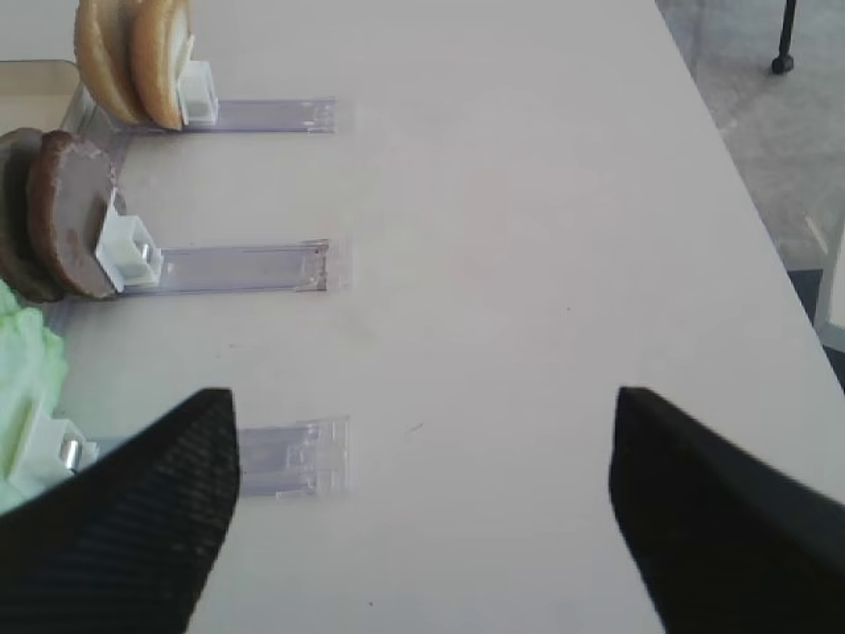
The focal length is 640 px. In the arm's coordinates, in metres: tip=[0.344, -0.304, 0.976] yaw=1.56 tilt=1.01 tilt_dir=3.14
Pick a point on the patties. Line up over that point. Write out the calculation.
Patties: at (66, 218)
Spot straight below the gripper: (424, 614)
Offset right in the image: about -0.157 m
Offset up in the image: about 0.143 m
Image right, in the arm's axes = (cos(yaw), sin(yaw)) = (cos(1.56), sin(1.56)) = (0.011, 1.000)
Image up, in the arm's axes = (-sin(yaw), cos(yaw)) = (-1.000, 0.011)
Move = offset right * image right + offset up * image up = -0.157 * (0.011, 1.000) + 0.143 * (-1.000, 0.011) = (-0.145, -0.155) m
Target = tip + move = (0.344, -0.304) + (-0.145, -0.155) = (0.199, -0.459) m
Length of the move = sqrt((-0.145)^2 + (-0.155)^2) = 0.212 m
Lined up to begin with (within 0.02 m)? 0.212 >= 0.02, so no
